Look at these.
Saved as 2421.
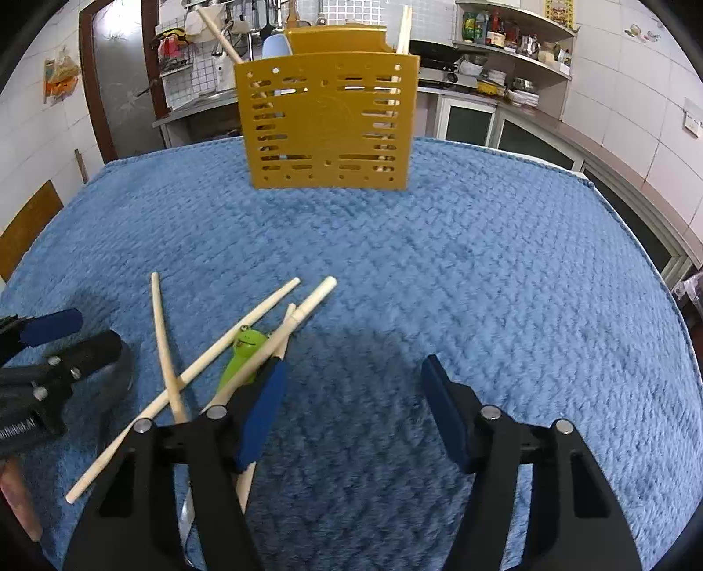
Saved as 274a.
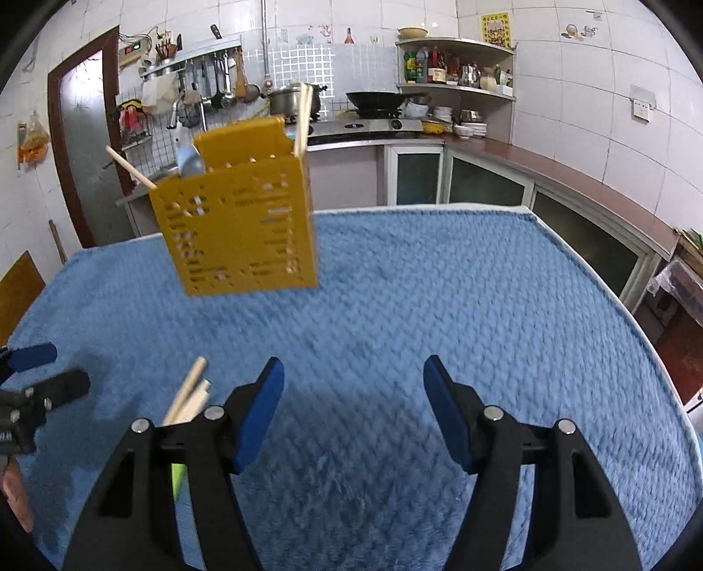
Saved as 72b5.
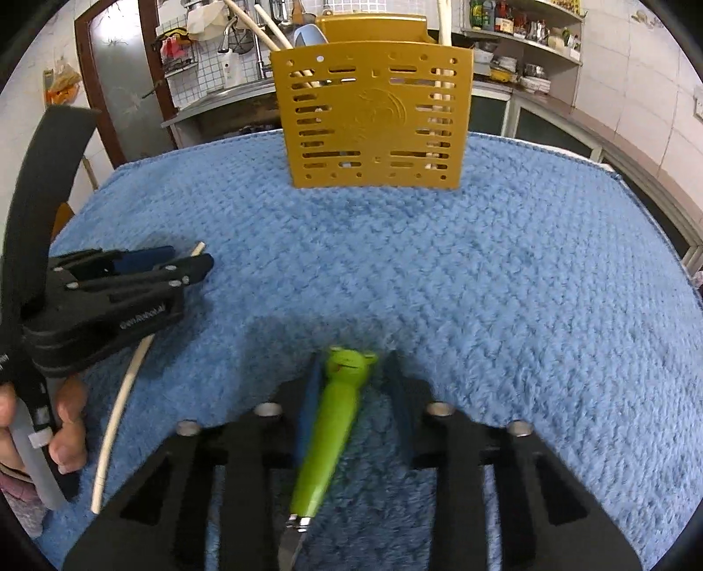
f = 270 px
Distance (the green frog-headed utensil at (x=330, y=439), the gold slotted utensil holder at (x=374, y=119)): 208 millimeters.
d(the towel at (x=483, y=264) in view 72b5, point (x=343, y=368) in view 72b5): 114 millimeters.
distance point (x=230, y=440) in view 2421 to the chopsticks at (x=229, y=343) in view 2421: 76 millimeters.
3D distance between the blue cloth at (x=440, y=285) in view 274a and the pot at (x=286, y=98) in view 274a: 1148 millimeters.
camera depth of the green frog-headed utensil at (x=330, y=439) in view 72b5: 93 millimeters.
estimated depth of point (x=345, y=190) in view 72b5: 224 millimeters.
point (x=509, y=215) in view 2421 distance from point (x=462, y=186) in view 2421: 58 millimeters.
